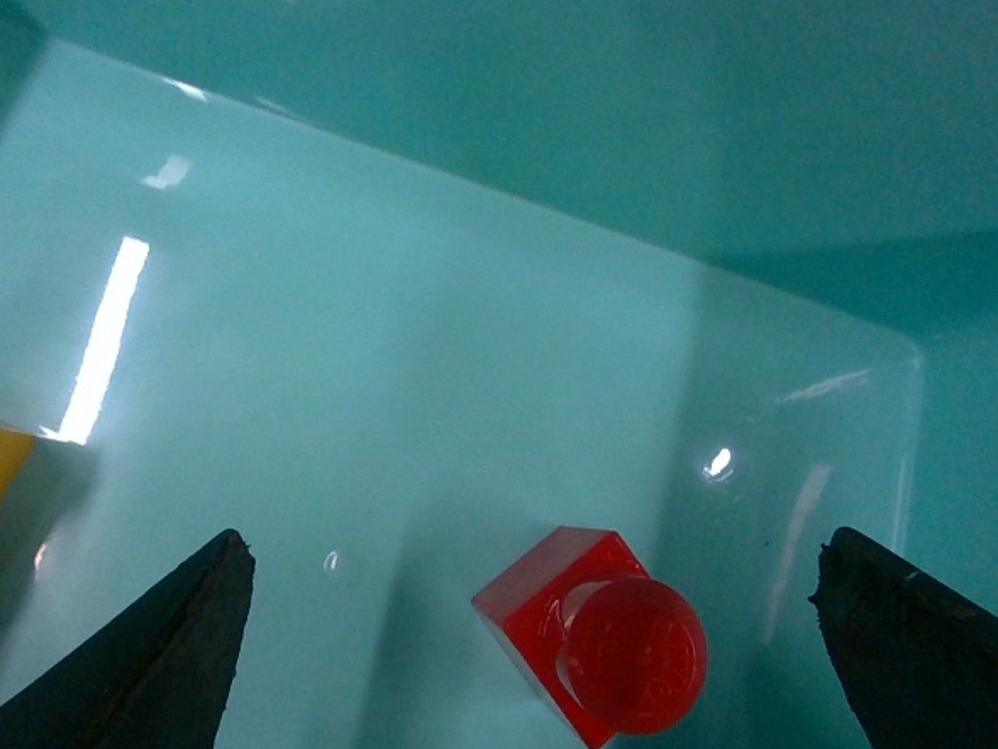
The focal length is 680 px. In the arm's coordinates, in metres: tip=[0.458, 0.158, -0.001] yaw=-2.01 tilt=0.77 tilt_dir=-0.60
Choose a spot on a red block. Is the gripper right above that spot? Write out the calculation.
Red block: at (592, 629)
Where the gripper would land: (459, 538)
Offset right in the picture ≈ 0.016 m
Offset up in the picture ≈ -0.015 m
Picture right, in the arm's axes = (cos(yaw), sin(yaw)) = (cos(-2.01), sin(-2.01)) = (-0.425, -0.905)
Picture up, in the arm's axes = (-sin(yaw), cos(yaw)) = (0.905, -0.425)
Move = offset right × picture right + offset up × picture up = 0.016 × (-0.425, -0.905) + (-0.015) × (0.905, -0.425) = (-0.020, -0.008) m
New position = tip + move = (0.458, 0.158) + (-0.020, -0.008) = (0.438, 0.150) m
Distance to move = √((-0.020)² + (-0.008)²) = 0.022 m
Lined up (within 0.02 m)? 0.022 ≥ 0.02, so no
